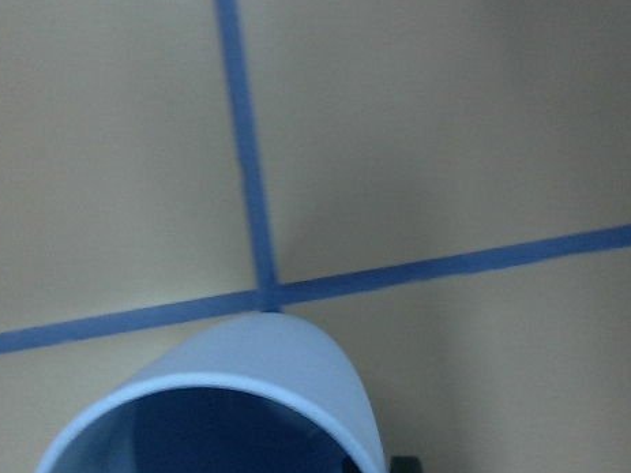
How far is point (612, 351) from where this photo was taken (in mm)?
264

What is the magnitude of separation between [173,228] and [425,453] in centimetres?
14.6

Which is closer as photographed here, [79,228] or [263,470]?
[263,470]

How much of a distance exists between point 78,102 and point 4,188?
0.158ft

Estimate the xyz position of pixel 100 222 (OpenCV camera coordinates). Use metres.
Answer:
(-0.091, -0.006, 0.270)

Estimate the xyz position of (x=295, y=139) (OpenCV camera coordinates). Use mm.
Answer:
(-8, -40, 264)

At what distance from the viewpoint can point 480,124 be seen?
10.25 inches

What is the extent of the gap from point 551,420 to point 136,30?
239mm

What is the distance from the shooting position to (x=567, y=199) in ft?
0.856

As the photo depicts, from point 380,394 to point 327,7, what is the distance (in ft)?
0.533

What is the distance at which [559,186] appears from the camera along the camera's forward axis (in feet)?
0.855

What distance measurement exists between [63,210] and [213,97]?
7.9cm

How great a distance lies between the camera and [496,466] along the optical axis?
0.270 m

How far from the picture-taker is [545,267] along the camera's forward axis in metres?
0.263

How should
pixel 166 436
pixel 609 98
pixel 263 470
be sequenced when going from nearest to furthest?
1. pixel 166 436
2. pixel 263 470
3. pixel 609 98

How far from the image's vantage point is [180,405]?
21.0cm

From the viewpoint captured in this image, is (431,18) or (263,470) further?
(431,18)

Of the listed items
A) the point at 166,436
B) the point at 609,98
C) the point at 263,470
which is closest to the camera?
the point at 166,436

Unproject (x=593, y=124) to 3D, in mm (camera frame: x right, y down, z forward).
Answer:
(114, -46, 258)

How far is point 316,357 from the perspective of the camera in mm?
176

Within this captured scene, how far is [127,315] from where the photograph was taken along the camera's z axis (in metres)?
0.272

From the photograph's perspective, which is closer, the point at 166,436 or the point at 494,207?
the point at 166,436

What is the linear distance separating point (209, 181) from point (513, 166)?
12.6cm
